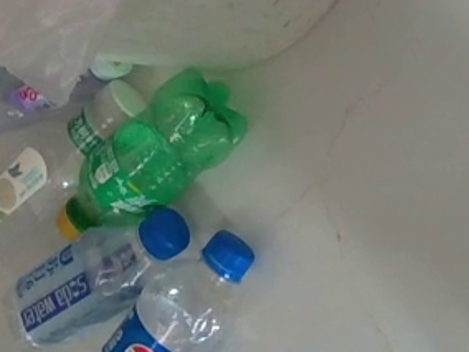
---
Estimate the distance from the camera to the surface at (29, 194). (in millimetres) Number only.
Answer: 468
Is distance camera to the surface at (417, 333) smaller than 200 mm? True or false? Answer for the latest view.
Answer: false
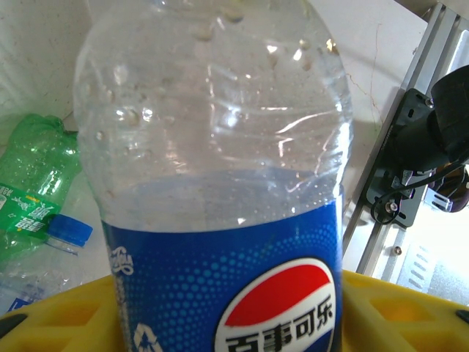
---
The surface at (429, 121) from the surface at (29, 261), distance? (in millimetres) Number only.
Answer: 405
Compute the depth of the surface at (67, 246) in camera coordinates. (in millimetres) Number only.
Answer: 235
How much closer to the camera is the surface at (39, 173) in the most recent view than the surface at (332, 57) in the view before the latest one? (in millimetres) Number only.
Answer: 164
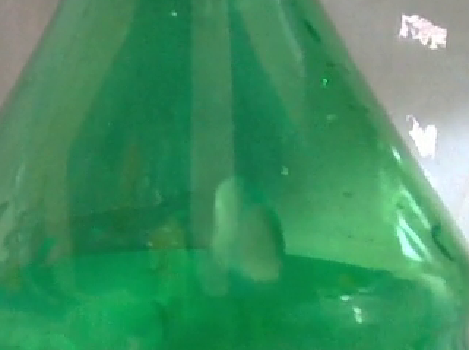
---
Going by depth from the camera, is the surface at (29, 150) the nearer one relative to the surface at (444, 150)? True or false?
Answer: true
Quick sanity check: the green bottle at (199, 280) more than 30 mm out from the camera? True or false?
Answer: true
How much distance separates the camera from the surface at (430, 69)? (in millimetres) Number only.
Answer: 101
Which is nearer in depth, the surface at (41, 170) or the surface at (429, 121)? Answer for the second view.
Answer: surface at (41, 170)
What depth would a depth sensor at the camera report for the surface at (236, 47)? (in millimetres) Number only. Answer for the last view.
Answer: 62
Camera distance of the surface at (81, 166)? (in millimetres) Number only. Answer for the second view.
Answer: 263
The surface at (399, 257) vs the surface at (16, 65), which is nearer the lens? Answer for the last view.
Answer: surface at (399, 257)
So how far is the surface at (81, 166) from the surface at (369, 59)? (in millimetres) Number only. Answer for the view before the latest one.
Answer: 403
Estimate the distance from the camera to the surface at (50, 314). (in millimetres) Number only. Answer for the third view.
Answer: 49
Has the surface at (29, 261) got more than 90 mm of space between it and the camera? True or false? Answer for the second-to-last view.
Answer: true
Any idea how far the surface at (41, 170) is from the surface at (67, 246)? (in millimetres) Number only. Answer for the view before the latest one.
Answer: 66
